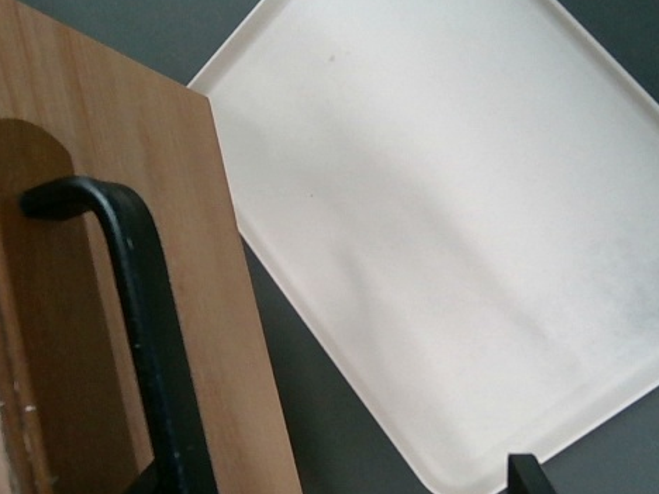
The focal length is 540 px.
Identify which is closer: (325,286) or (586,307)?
(586,307)

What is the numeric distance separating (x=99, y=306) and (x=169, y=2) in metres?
0.388

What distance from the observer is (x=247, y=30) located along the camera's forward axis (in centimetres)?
43.9

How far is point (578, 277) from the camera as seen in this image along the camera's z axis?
337 mm

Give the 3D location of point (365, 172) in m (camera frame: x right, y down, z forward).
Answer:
(0.027, -0.054, 0.400)

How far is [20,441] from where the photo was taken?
0.134 metres

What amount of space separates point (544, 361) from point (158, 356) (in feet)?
0.943

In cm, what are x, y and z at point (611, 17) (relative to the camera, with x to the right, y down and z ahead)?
(17.7, -14.4, 33.2)

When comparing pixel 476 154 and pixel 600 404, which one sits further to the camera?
pixel 476 154

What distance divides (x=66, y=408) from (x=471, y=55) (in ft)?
1.073

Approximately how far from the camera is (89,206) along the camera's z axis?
0.472 feet

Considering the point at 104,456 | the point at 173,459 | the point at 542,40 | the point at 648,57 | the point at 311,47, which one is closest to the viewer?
the point at 173,459

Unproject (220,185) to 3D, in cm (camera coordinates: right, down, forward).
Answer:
(-4.8, -2.8, 25.1)

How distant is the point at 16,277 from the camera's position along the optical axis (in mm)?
145

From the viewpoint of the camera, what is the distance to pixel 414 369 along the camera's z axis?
1.253 ft

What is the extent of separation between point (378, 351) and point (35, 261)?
27.7 cm

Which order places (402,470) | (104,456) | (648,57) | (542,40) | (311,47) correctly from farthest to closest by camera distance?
(311,47) → (402,470) → (542,40) → (648,57) → (104,456)

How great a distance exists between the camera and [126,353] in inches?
6.64

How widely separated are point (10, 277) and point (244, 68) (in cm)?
33.6

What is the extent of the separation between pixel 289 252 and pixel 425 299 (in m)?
0.113

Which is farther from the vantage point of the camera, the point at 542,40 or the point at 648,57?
the point at 542,40

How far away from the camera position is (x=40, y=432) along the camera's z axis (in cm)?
13.5

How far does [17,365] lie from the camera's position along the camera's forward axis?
0.138 metres
